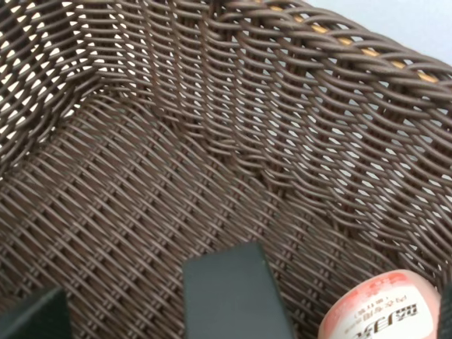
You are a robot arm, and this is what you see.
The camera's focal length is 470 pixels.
Prompt: What distance is the dark block at pixel column 239, row 326 from the robot's fingertips (inches)? No need to be exact.
Response: Around 1 inch.

Prompt: Would the hand remain short of the bottle following a 0.92 inches forward move along its axis? (Y/N)
Response: Y.

Prompt: Is the bottle on the gripper's line, within 1.6 inches? (Y/N)
Response: N.

